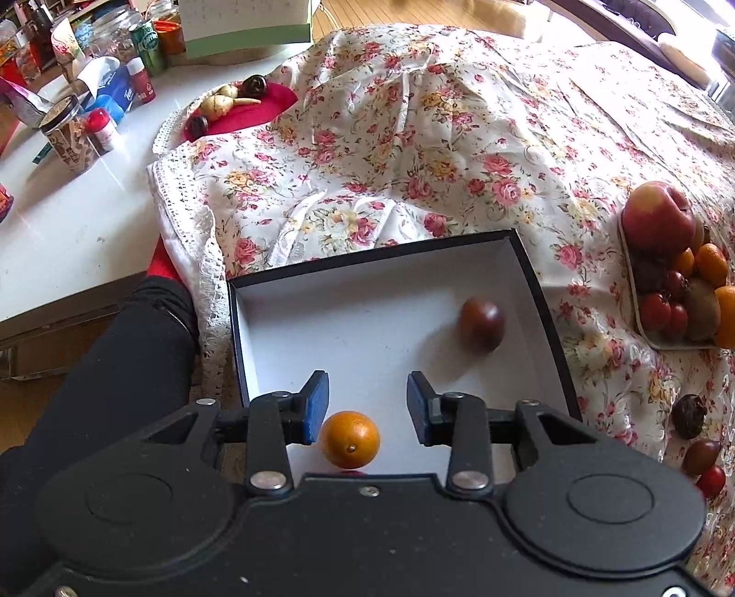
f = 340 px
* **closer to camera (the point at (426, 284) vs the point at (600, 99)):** The point at (426, 284).
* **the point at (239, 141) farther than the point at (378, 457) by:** 15.3cm.
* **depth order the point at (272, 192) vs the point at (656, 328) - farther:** The point at (272, 192).
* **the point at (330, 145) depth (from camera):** 38.7cm.
